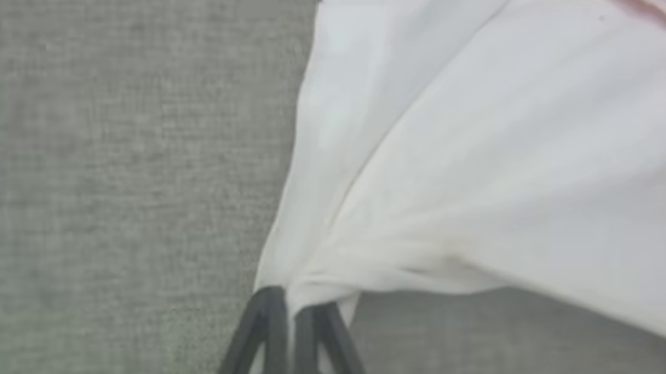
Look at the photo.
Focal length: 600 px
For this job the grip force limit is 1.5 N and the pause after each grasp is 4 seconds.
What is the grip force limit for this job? The grip force limit is 1.5 N.
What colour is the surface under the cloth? The surface is grey.
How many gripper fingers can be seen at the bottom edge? Two gripper fingers can be seen.
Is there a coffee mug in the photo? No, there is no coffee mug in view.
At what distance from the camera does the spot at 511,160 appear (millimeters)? 132
